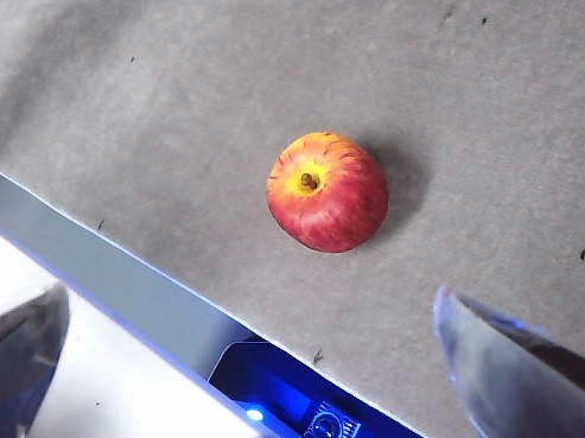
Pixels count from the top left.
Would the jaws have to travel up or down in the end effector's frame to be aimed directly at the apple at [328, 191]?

Down

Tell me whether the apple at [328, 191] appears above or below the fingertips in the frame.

Above

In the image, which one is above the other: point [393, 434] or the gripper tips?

The gripper tips

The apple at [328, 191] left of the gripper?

Nope

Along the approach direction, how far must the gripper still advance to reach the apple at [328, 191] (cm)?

About 16.6 centimetres

